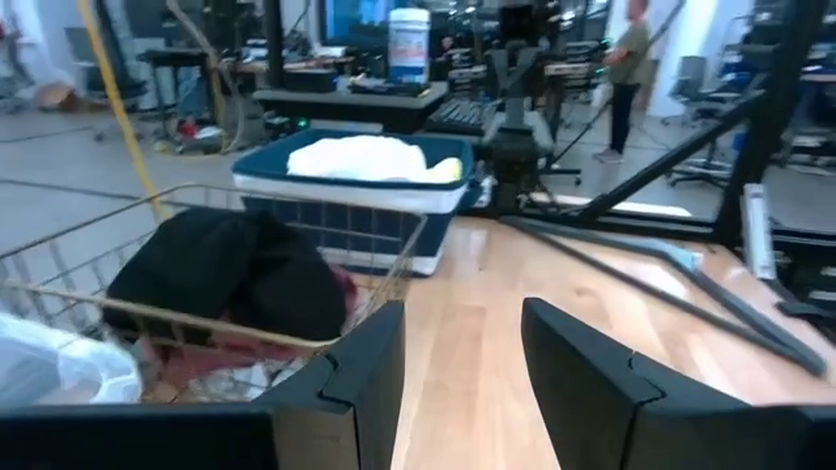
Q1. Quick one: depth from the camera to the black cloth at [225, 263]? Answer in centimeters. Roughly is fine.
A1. about 31 centimeters

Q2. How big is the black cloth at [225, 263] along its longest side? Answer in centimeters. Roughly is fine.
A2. about 15 centimeters

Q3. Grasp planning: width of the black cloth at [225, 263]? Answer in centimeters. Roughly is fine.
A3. about 8 centimeters

